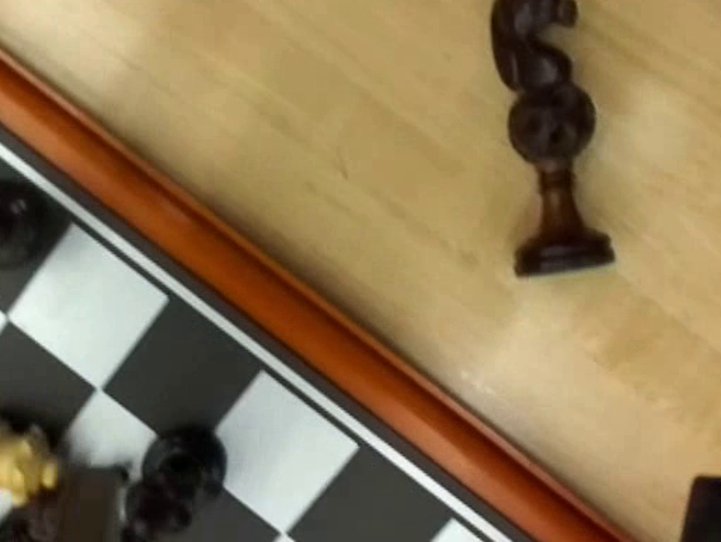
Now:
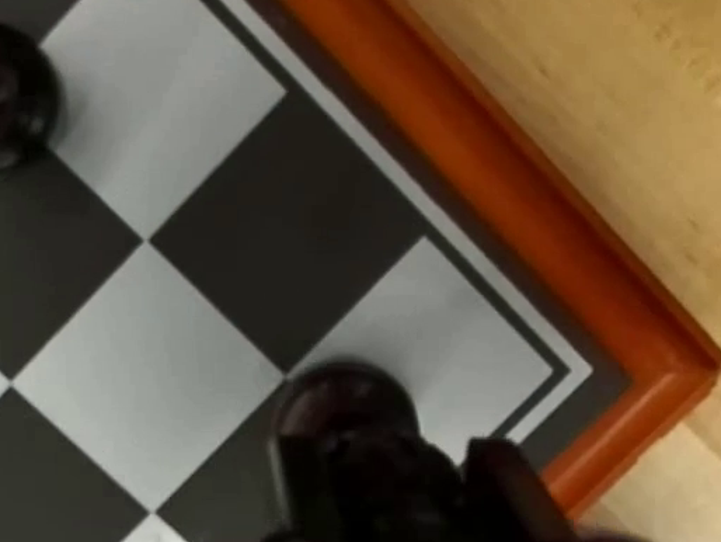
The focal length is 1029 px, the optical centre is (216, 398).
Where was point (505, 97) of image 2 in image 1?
[507, 417]
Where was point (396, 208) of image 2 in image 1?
[432, 504]
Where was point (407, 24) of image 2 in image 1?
[430, 394]
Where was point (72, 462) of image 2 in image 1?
out of view
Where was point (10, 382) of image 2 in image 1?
out of view
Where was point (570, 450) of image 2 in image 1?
out of view
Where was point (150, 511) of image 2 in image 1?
out of view
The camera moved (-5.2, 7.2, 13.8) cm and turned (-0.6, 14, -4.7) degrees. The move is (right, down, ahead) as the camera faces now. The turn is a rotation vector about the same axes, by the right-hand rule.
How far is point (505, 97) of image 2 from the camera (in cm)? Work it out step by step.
In image 1: (507, 417)
Lens distortion: small
Corrected for the turn = (507, 417) rotated by (0.6, -14, 4.7) degrees = (246, 418)
Disparity in y = 418 − 97 = 321 px
Pixels from centre = 418 − 398 = 20 px
Depth = (focal length × move down − pixels from centre × move ahead) ÷ disparity = (1029 × 7.2 − 20 × 13.8) ÷ 321 = (7408.8 − 276) ÷ 321 = 7132.8 ÷ 321 = 22.2 cm
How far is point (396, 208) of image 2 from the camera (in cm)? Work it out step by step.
In image 1: (432, 504)
Lens distortion: small
Corrected for the turn = (432, 504) rotated by (0.6, -14, 4.7) degrees = (169, 498)
Disparity in y = 498 − 208 = 290 px
Pixels from centre = 498 − 398 = 100 px
Depth = (focal length × move down − pixels from centre × move ahead) ÷ disparity = (1029 × 7.2 − 100 × 13.8) ÷ 290 = (7408.8 − 1380) ÷ 290 = 6028.8 ÷ 290 = 20.8 cm
